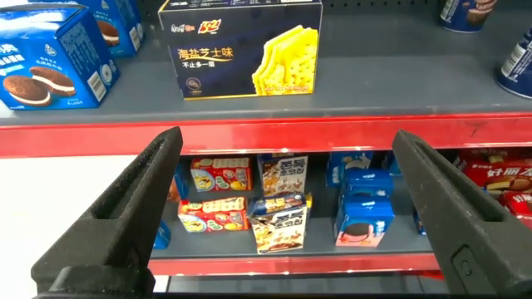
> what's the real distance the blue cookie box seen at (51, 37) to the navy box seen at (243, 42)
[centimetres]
About 18.4 centimetres
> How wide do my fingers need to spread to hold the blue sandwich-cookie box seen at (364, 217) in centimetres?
About 11.1 centimetres
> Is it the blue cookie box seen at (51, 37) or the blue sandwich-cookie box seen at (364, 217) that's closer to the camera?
The blue cookie box
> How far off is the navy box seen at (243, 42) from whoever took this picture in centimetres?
About 27.9 centimetres
